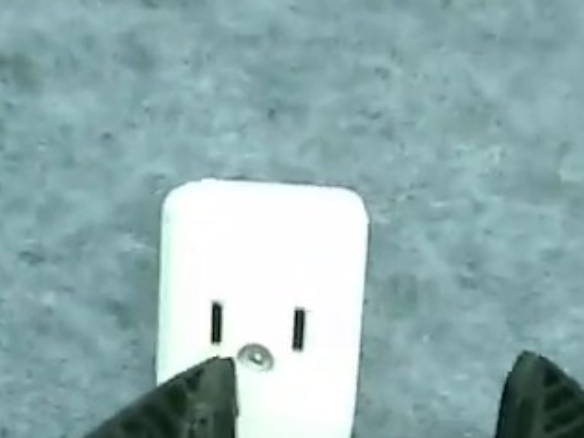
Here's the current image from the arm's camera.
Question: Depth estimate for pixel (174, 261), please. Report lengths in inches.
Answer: 5.1

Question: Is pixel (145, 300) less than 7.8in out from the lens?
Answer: Yes

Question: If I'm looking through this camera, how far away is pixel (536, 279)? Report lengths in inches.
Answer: 5.4

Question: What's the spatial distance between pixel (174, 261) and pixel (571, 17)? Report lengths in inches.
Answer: 2.9

